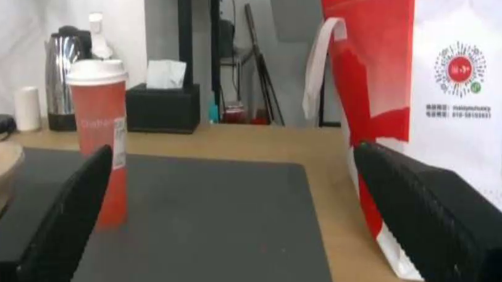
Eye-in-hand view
the white lid at <87, 72> length estimate (m): 0.082
the white lid at <87, 72>-the bag at <412, 31> closer to camera: bag
